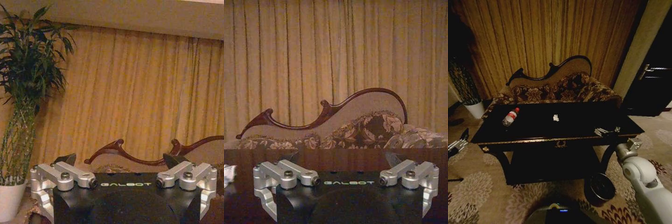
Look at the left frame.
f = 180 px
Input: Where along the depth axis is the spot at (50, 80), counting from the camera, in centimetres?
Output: 201.6 centimetres
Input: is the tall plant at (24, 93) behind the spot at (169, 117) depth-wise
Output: no
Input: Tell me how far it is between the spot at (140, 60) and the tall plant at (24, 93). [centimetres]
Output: 151.4 centimetres
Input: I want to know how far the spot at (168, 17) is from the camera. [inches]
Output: 81.2 inches
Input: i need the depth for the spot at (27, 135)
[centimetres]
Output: 185.5 centimetres
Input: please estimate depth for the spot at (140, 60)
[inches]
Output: 98.1 inches
